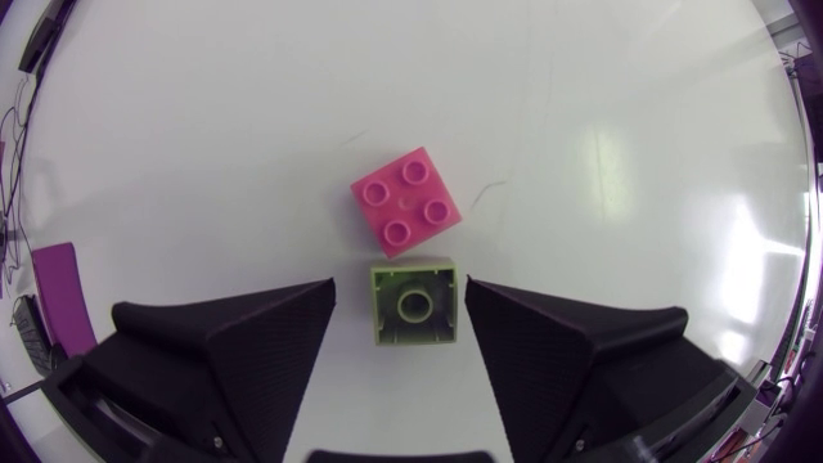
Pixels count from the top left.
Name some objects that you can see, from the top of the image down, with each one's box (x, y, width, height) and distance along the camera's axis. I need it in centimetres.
pink toy brick: [351, 148, 111, 111], 10.7 cm
green toy brick: [370, 259, 87, 86], 10.8 cm

